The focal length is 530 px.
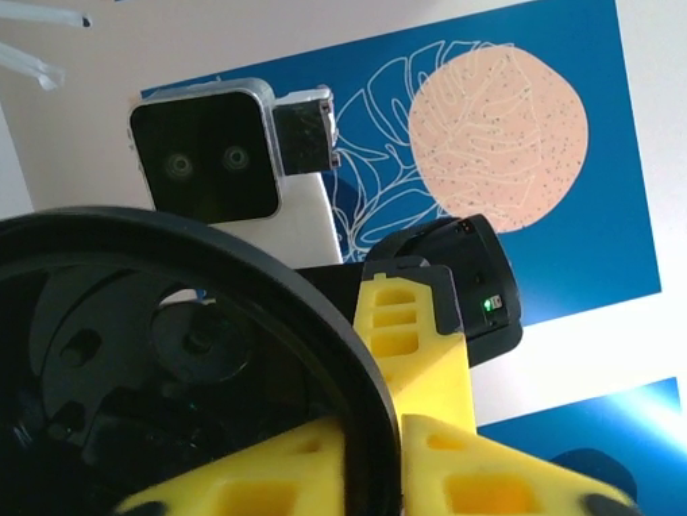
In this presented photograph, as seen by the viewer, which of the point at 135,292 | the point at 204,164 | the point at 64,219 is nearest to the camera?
the point at 64,219

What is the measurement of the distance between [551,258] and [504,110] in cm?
21.0

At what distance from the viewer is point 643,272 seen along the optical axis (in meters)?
0.716

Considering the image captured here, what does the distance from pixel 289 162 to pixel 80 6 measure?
2.065 ft

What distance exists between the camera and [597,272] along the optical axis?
71.5 centimetres

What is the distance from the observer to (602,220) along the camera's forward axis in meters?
0.704

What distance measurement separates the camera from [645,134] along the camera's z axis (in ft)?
2.256

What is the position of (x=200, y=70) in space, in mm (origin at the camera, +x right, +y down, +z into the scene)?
(-179, -235, 666)

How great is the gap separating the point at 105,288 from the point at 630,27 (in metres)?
0.773

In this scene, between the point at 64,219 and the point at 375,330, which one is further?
the point at 375,330

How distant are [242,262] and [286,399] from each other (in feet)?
0.114

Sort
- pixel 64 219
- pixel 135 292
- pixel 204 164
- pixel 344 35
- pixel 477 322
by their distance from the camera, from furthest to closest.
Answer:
pixel 344 35 > pixel 477 322 > pixel 204 164 > pixel 135 292 > pixel 64 219

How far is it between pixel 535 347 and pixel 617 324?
12.1 centimetres

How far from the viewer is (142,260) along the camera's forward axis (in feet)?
0.223

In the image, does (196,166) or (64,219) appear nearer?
(64,219)

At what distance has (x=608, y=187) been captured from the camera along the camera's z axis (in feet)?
2.288

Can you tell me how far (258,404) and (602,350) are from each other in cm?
74.9

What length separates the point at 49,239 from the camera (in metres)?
0.067

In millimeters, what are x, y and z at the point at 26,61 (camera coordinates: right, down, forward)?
(-201, -125, 339)

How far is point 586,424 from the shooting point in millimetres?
747

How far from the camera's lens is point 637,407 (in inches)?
29.36

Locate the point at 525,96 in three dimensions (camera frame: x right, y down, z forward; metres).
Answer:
(0.238, -0.211, 0.677)

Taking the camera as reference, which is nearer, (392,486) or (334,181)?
(392,486)
